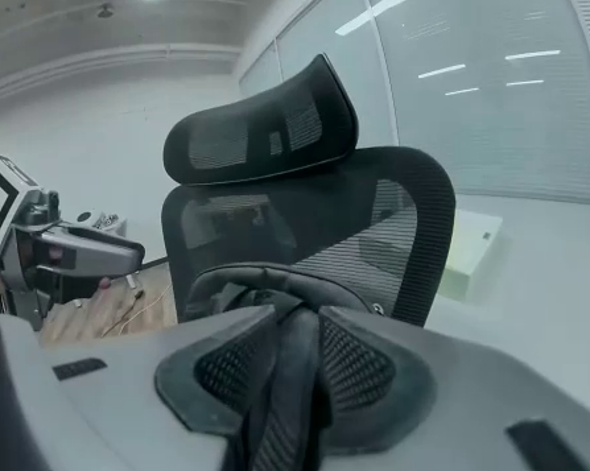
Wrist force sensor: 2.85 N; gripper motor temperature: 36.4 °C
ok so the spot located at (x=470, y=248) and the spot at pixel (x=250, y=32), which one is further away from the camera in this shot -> the spot at pixel (x=250, y=32)
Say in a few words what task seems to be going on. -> Handling a dark bag or backpack near a chair
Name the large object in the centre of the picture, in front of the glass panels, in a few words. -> A black mesh office chair with headrest
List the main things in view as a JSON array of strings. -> ["mesh office chair", "dark bag-like item with straps", "grey and black robotic gripper", "glass partition", "white wall", "wood-look floor", "pale boxy object"]
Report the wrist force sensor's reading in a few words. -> 2.85 N
